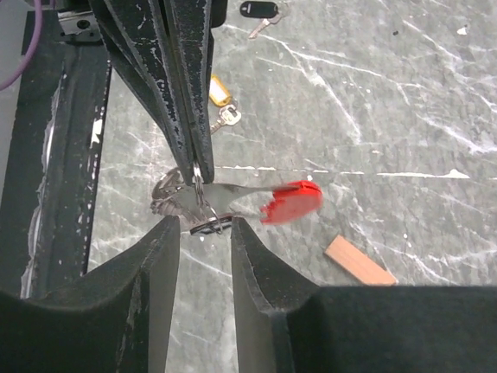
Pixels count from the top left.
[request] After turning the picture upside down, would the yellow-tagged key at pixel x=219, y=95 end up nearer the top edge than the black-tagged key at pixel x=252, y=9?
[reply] Yes
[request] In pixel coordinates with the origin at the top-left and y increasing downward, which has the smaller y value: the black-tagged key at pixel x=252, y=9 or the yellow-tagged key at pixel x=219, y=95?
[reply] The black-tagged key
